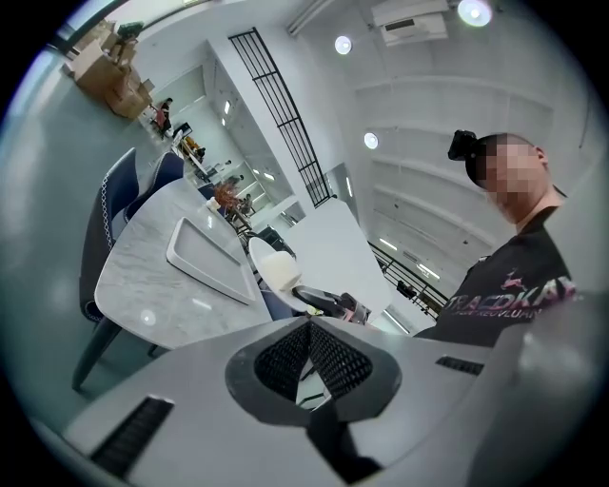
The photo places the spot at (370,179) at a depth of 17.3 ft.
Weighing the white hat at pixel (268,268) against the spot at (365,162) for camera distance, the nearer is the white hat at pixel (268,268).
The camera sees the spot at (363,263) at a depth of 10.5 ft.
